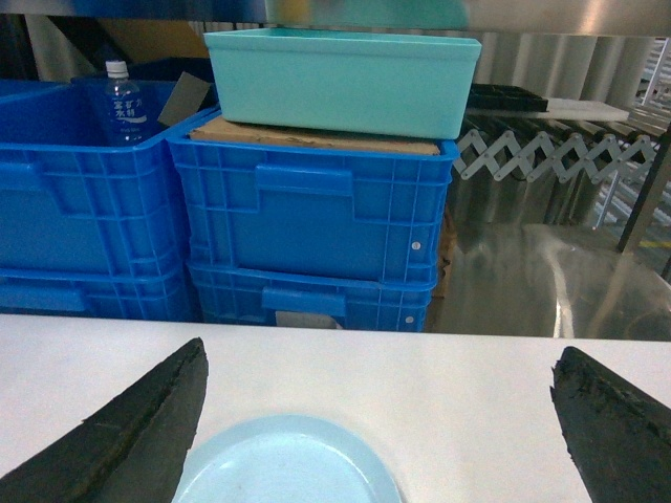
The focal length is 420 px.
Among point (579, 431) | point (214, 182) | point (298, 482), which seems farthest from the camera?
point (214, 182)

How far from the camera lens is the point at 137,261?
0.48m

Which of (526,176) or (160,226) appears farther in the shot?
(526,176)

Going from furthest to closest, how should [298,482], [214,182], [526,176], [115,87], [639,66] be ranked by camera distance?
[639,66], [526,176], [115,87], [214,182], [298,482]

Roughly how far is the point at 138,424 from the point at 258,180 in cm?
39.6

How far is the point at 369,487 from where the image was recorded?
1.101 feet

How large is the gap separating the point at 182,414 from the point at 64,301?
20.14 inches

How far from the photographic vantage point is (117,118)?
28.26 inches

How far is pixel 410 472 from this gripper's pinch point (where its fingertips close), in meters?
0.29

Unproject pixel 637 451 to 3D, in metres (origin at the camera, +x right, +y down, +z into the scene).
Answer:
(0.053, 0.034, 0.075)

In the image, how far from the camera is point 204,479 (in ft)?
1.11

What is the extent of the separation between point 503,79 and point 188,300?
176.8cm

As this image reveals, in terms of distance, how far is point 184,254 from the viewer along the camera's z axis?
53.2 cm

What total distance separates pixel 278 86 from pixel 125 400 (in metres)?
0.48

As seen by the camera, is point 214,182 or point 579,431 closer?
point 579,431

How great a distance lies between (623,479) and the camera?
7.9cm

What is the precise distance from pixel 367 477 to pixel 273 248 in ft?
0.89

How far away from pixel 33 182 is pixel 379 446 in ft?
1.40

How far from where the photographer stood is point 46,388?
0.42m

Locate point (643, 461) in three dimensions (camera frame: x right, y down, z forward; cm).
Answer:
(5.3, 3.6, 7.4)

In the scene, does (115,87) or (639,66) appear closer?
(115,87)

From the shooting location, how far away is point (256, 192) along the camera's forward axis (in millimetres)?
468

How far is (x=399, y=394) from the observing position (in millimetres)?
424

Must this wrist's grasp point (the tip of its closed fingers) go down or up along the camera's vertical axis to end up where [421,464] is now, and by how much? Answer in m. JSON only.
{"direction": "down", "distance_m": 0.150}

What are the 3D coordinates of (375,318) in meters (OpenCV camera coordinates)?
(0.043, 0.073, 0.536)

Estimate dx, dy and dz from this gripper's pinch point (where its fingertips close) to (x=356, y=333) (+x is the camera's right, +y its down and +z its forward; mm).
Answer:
(9, 64, 400)

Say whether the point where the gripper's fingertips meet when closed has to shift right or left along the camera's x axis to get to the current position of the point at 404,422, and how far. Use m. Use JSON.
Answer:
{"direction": "right", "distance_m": 0.050}
